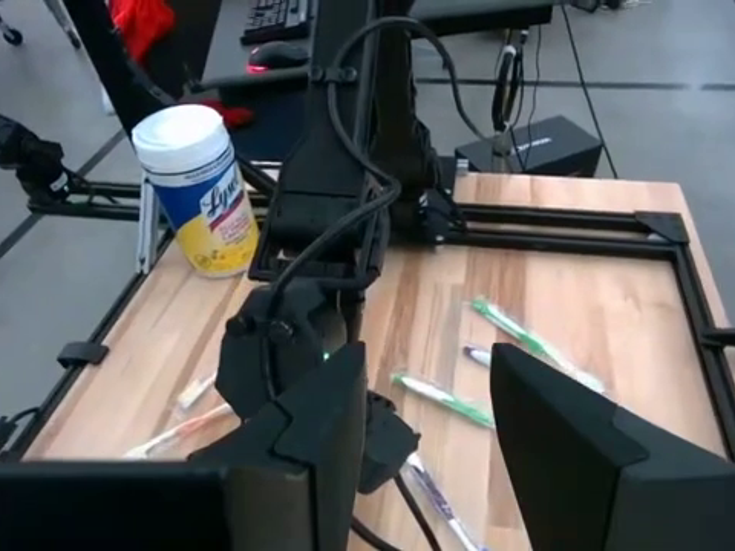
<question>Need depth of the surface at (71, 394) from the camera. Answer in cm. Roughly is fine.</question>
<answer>60</answer>
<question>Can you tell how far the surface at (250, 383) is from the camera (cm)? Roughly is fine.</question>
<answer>27</answer>
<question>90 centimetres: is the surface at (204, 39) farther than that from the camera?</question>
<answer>Yes.</answer>
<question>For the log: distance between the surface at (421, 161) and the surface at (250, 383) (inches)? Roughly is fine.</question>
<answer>17</answer>
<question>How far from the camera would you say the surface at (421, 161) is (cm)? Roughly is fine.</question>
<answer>62</answer>
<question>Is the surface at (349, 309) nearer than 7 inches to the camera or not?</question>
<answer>No.</answer>
